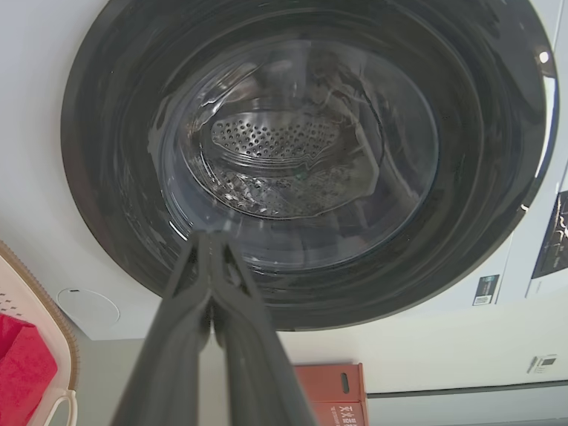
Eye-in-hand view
Query: how far away is the small red box at column 342, row 399 from the camera in this shot
Give it in cm. No need to be exact.
Result: Around 139 cm.
Query: For this image, determine the depth of pixel column 469, row 118. Give it in cm. No need to be exact.
Result: Roughly 35 cm.
Query: So how far away from us is pixel column 470, row 47 in this picture? Give it in cm. No need to be exact.
Result: Approximately 30 cm.
Query: Pixel column 99, row 30: less than 60 cm from camera? Return a boolean.
Result: True
Query: Is pixel column 148, row 133 less than 60 cm out from the lens? Return a boolean.
Result: True
Query: Judge whether pixel column 36, row 32 lies more than 14 cm away from the camera. Return a boolean.
Result: True
Query: What distance separates pixel column 64, row 99 from the camera? Give it in cm. No need to be exact.
Result: Somewhere near 29 cm.
